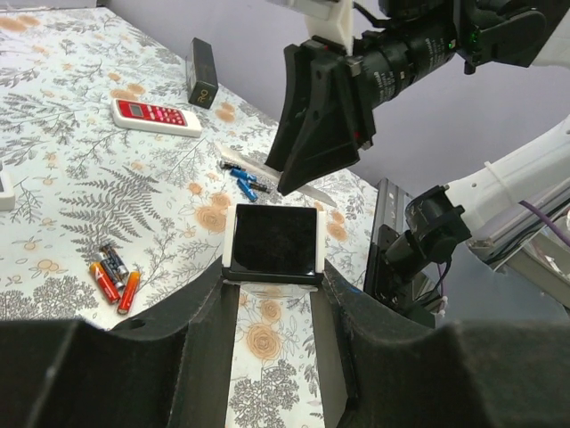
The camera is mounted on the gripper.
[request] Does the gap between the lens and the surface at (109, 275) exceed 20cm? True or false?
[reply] true
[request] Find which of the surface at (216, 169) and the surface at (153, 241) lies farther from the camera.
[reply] the surface at (216, 169)
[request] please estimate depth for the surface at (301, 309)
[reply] 42.6cm
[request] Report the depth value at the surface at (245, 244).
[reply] 9.8cm
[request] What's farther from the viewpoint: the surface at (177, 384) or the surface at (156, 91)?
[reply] the surface at (156, 91)
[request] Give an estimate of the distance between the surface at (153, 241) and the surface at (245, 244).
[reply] 32.0cm
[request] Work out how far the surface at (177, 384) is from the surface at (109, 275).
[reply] 30.7cm
